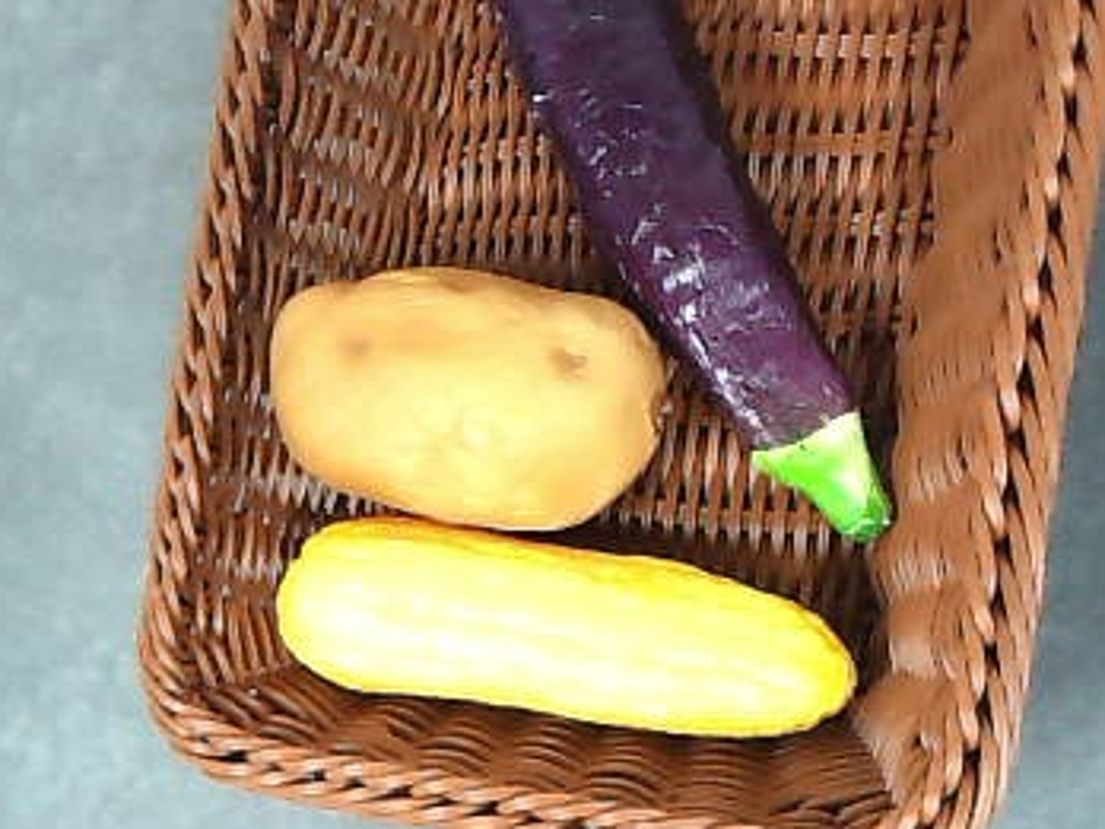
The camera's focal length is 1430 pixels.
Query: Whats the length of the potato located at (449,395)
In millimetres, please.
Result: 89 mm
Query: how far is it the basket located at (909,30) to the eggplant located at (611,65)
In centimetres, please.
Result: 7.7 cm
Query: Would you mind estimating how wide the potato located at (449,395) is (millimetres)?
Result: 53 mm
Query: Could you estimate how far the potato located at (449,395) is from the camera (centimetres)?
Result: 30.6 cm
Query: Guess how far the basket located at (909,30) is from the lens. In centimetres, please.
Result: 33.7 cm
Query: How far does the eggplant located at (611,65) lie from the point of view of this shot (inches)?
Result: 12.5 in
